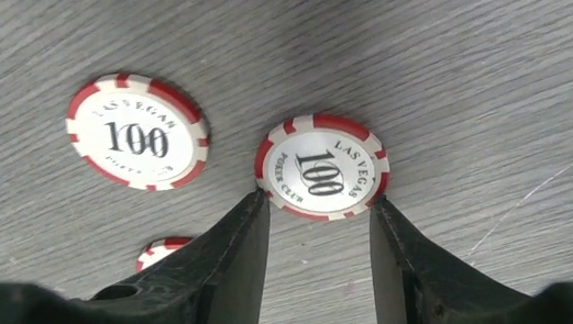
the spot at (161, 252) distance to camera: 0.173 m
camera-nearest of the spot at (508, 17) and the spot at (310, 127): the spot at (508, 17)
depth at the spot at (150, 15): 0.118 m
farther object (the spot at (387, 18) | the spot at (536, 300)): the spot at (387, 18)
dist the spot at (295, 11) to the spot at (536, 300): 0.090 m
sensor-to-spot at (295, 11) distance: 0.112 m
